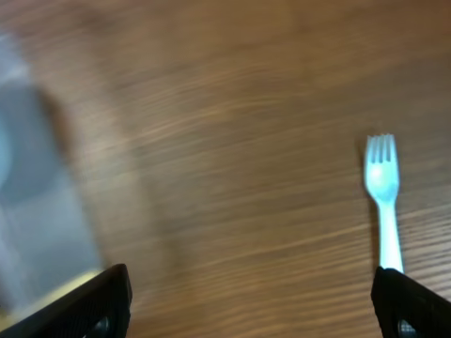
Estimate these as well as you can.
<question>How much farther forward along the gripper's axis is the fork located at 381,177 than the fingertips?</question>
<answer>15.0 centimeters</answer>
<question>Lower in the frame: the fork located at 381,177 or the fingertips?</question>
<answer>the fingertips</answer>
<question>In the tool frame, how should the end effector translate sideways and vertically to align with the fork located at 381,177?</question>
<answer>9.8 centimeters to the right / 3.9 centimeters down</answer>
